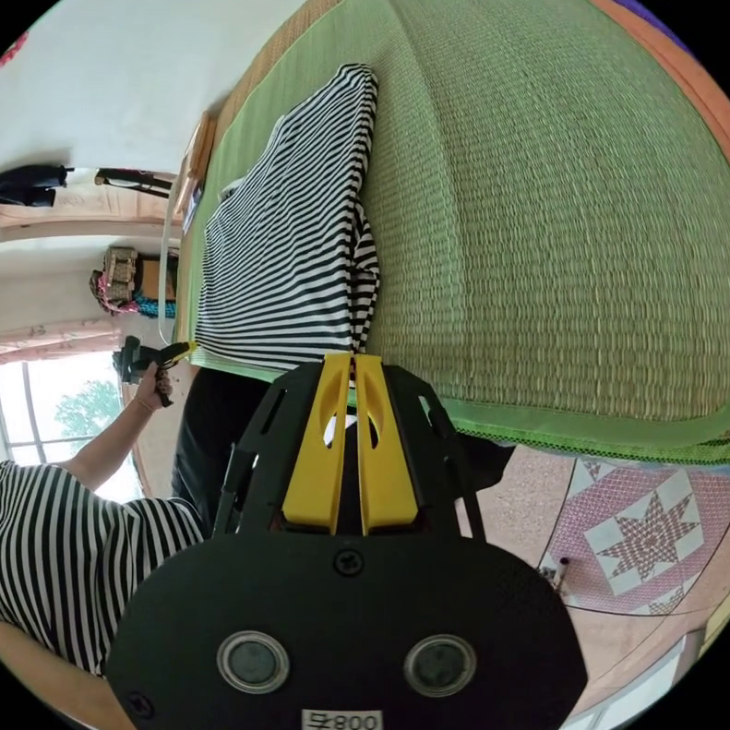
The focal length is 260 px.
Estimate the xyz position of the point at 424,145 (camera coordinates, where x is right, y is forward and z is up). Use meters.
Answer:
(0.054, 0.169, 0.184)

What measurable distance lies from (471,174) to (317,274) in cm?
16.7

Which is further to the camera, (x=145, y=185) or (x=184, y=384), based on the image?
(x=184, y=384)

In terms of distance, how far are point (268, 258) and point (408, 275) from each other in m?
0.243

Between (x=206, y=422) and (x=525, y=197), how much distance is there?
0.674 meters

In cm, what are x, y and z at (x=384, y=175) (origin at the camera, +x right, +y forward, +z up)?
(2.1, 20.4, 17.5)

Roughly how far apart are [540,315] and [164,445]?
152.01 inches

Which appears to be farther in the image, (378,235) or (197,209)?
(197,209)

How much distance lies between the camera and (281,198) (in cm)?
31.4

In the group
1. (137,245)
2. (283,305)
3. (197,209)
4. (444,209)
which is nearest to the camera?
(444,209)

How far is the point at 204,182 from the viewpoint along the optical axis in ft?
2.329

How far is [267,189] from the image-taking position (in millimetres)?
340

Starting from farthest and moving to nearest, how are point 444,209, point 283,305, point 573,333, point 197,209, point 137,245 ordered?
1. point 137,245
2. point 197,209
3. point 283,305
4. point 444,209
5. point 573,333

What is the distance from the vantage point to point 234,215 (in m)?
0.461

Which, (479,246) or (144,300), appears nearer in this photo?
(479,246)

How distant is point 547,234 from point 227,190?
643 millimetres

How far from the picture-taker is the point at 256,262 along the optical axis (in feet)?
1.240

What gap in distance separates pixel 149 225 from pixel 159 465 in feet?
9.562

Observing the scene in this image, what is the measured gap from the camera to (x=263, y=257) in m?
0.356

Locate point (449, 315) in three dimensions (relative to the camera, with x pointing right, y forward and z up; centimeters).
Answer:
(6.0, 17.6, 3.5)

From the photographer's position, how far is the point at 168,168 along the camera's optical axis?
0.904 metres

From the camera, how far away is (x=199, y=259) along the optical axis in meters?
0.696

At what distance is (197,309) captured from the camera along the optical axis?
2.342 feet
